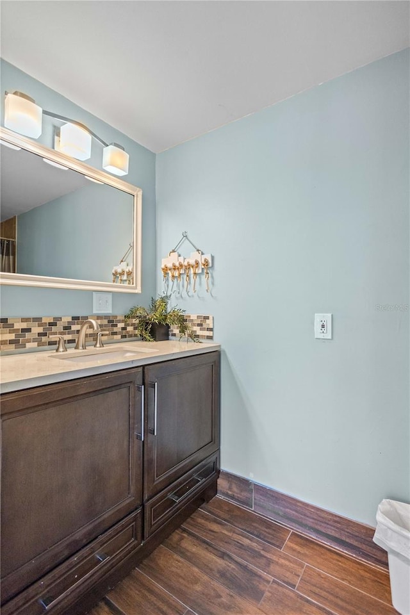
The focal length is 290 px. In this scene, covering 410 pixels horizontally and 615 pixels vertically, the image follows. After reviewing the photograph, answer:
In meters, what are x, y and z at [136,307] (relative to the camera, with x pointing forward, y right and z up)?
(1.95, -0.45, 0.00)

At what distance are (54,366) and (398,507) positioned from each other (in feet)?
4.84

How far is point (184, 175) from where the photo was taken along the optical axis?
6.41 feet

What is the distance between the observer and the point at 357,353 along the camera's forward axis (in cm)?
134

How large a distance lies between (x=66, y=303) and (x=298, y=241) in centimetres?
126

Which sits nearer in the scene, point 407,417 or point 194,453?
point 407,417

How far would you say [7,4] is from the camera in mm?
1093

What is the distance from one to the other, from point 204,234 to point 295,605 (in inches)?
69.5

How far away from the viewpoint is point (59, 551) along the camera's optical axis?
944 mm

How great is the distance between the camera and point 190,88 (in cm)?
150

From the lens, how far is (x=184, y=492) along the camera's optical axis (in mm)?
1461

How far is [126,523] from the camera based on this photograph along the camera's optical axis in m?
1.16

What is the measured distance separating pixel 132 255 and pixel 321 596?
188 cm

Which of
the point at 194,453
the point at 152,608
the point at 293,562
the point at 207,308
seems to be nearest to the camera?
the point at 152,608

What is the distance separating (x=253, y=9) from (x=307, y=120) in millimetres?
543

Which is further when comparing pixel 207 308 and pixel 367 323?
pixel 207 308

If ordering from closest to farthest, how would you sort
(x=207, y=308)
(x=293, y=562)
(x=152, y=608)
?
(x=152, y=608)
(x=293, y=562)
(x=207, y=308)

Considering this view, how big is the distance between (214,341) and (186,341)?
204 mm

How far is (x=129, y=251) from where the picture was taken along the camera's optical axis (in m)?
1.90

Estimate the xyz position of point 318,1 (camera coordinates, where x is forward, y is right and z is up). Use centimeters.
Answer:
(109, 42, 114)

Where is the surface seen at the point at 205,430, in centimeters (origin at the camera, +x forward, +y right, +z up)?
(164, 1, -69)

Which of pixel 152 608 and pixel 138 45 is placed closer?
pixel 152 608

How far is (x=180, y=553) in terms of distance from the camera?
130 centimetres
